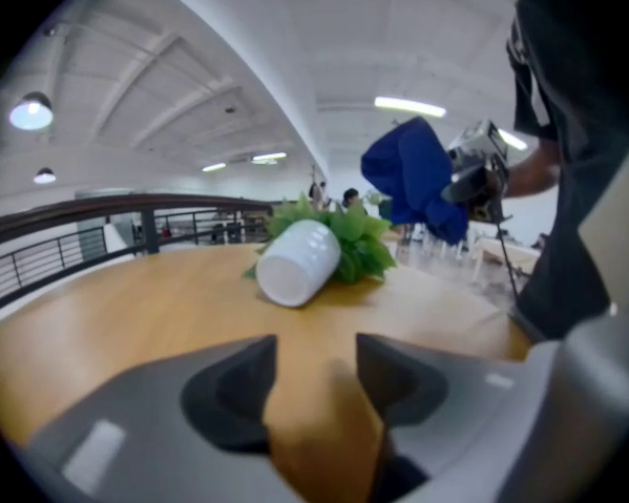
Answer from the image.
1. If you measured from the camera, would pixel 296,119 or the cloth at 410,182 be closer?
the cloth at 410,182
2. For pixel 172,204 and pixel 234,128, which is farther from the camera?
pixel 234,128
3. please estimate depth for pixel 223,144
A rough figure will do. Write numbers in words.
fourteen feet
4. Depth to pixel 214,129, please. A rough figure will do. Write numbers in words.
twelve feet
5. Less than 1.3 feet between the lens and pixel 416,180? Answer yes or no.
yes
